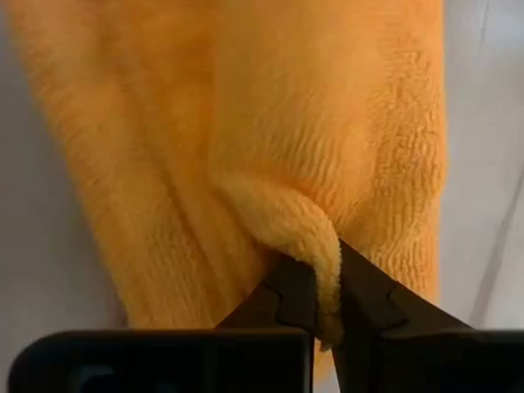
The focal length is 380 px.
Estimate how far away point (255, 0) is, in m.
0.089
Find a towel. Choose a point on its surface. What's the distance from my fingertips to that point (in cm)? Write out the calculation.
Where the fingertips would meet: pixel (325, 249), depth ~ 10.9 cm
Towel: pixel (302, 112), depth ~ 9.1 cm
Forward = object depth - fingertip depth = 9.1 - 10.9 = -1.8 cm
Right of the fingertips ~ -0.7 cm
Down from the fingertips ~ -3.6 cm
Total distance = sqrt(forward**2 + right**2 + down**2) = sqrt((-1.8)**2 + (-0.7)**2 + (-3.6)**2) = 4.1 cm
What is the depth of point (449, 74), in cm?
14.0
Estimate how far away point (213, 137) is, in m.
0.095
